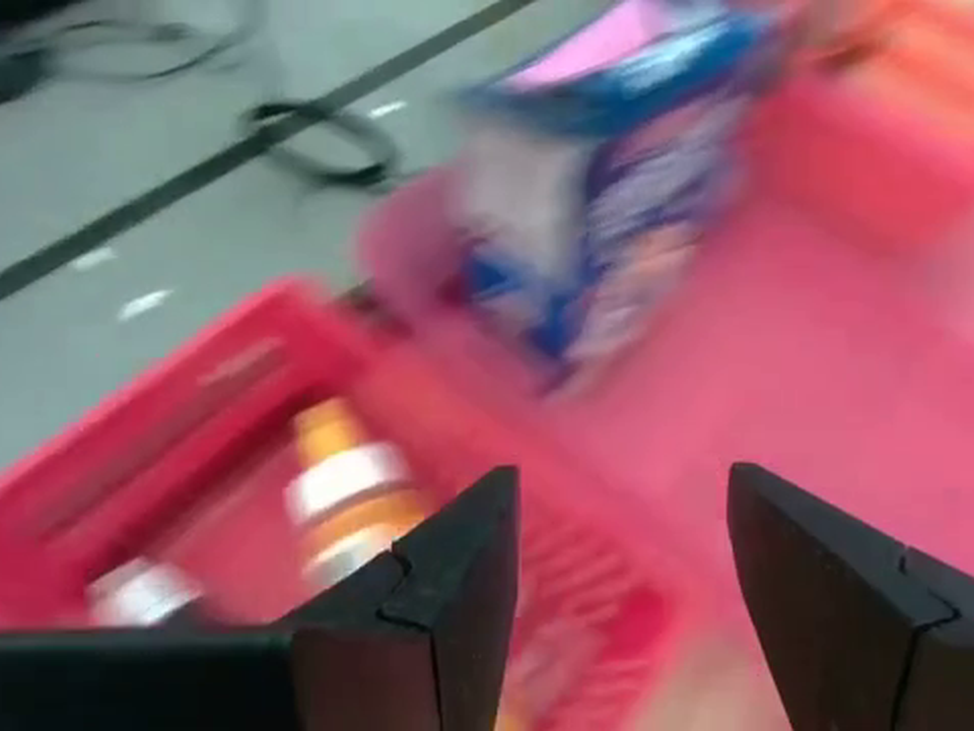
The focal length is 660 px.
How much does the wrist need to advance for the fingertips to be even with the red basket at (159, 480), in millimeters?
72 mm
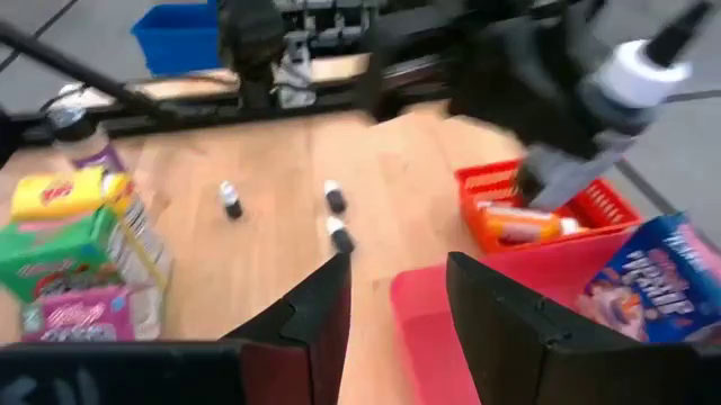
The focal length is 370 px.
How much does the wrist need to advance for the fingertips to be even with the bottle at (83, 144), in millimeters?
295 mm
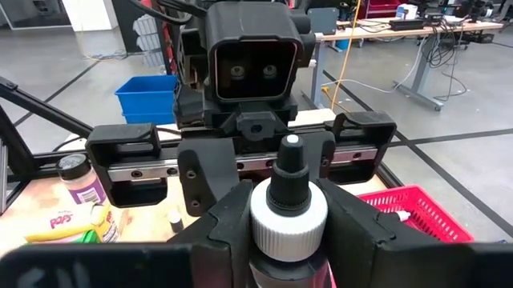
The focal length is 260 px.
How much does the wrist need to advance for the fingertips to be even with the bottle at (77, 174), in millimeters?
270 mm
